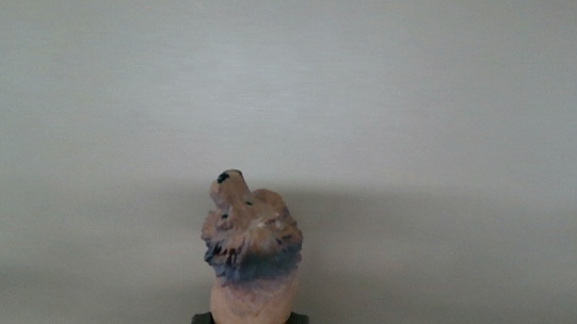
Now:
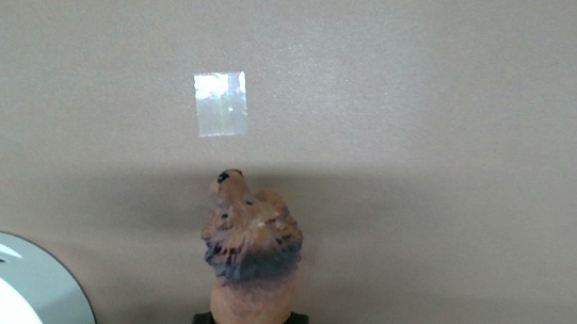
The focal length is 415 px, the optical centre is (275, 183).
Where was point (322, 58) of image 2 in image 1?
[19, 51]
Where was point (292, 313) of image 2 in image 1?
on the gripper
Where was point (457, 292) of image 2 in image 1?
[125, 227]
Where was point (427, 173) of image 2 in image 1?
[98, 136]
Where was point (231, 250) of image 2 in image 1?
moved
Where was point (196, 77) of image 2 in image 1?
out of view
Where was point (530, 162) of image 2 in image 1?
[173, 131]
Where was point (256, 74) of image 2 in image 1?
out of view
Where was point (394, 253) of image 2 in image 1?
[77, 195]
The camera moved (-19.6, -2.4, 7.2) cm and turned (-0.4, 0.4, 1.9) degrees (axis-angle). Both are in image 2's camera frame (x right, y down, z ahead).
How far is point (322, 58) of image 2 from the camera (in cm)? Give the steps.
Same point in image 1: (19, 51)
Lens distortion: small
Corrected for the turn = (19, 51) rotated by (0.4, -0.4, -1.9) degrees = (10, 56)
Parallax in x = 10 - 322 = -312 px
Pixels from centre = 10 - 275 = -265 px
Depth = (focal length × move right - pixels from centre × move ahead) / parallax = (415 × (-19.6) - (-265) × 7.2) / (-312) = (-8134 - (-1908)) / (-312) = -6226 / (-312) = 20.0 cm
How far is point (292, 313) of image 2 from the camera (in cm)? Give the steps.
Same point in image 1: it moves with the camera, so can't triangulate
Estimated depth ≈ 16.0 cm
